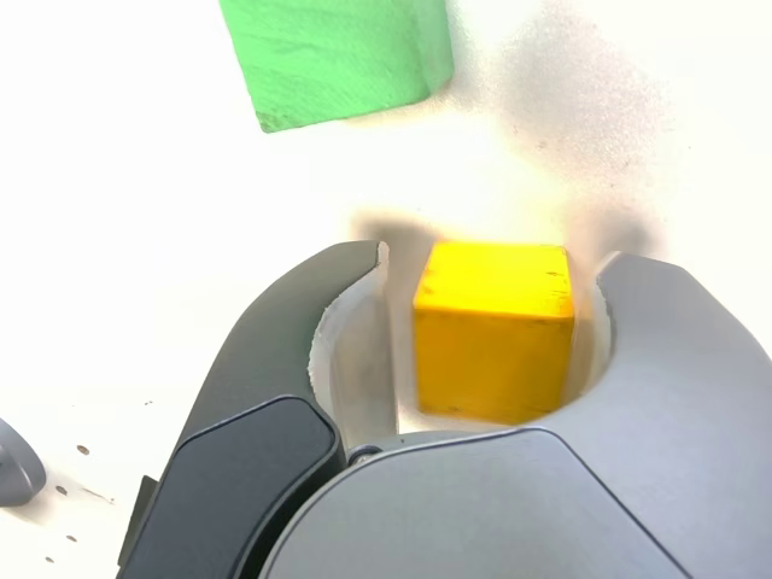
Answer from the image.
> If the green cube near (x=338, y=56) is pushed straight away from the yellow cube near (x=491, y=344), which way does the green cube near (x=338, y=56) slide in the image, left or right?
left
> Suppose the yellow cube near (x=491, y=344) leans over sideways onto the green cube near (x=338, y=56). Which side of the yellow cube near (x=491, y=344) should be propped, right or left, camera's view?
left
